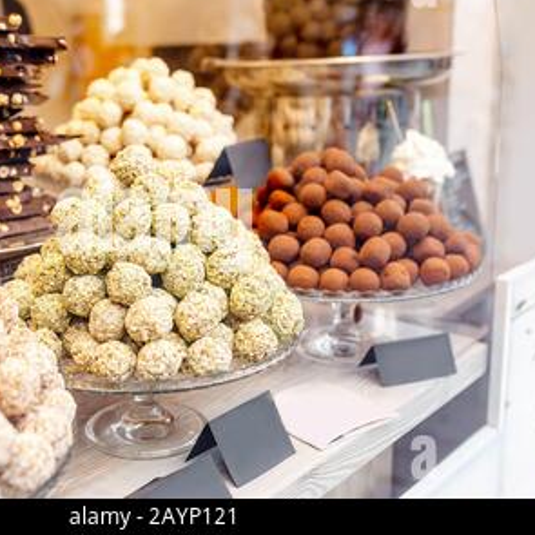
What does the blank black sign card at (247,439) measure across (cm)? 8.4 cm
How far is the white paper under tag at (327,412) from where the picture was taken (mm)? 1146 mm
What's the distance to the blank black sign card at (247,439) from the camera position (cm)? 102.3 cm
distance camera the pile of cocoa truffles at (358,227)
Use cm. 125.2 cm
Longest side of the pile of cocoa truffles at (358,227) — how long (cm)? 24.3 cm
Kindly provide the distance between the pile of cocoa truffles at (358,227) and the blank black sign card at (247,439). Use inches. 12.7 in
